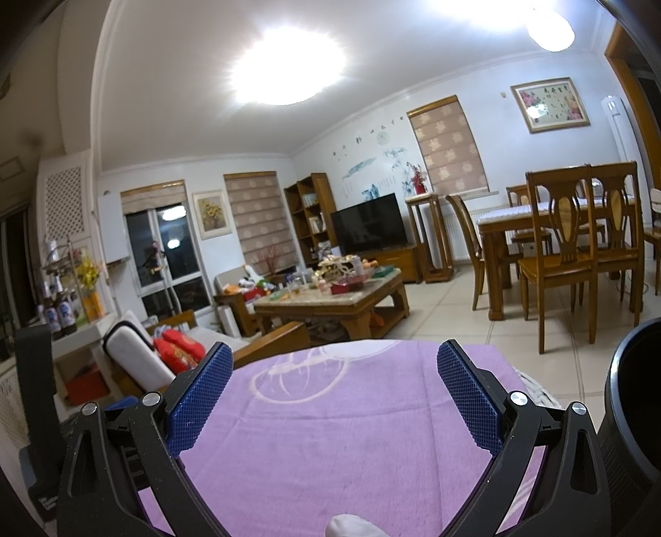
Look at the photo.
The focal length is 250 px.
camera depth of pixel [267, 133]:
3.5 m
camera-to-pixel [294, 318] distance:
2.1 m
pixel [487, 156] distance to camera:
2.5 m
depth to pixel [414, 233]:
3.1 m
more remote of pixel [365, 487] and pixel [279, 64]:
pixel [279, 64]
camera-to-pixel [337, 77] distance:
2.4 m
